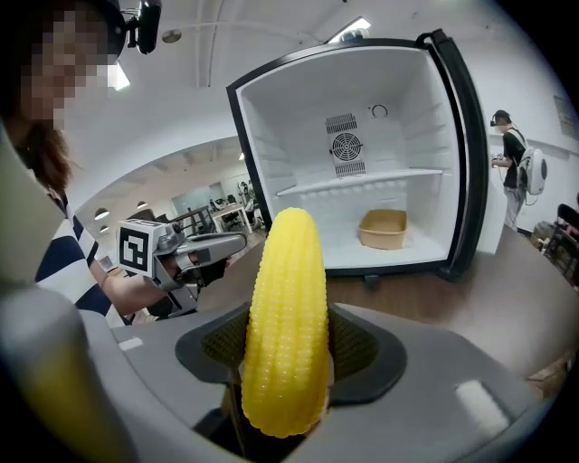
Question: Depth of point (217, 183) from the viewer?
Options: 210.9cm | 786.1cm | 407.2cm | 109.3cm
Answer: 407.2cm

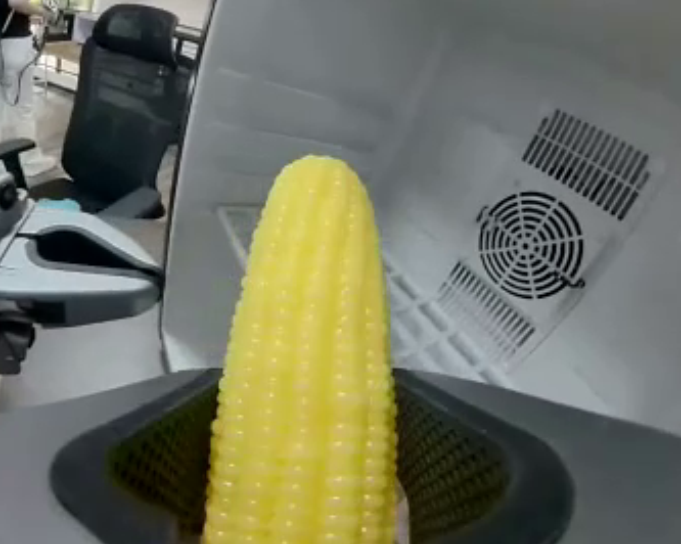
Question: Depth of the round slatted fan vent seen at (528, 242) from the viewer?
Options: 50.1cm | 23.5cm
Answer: 23.5cm

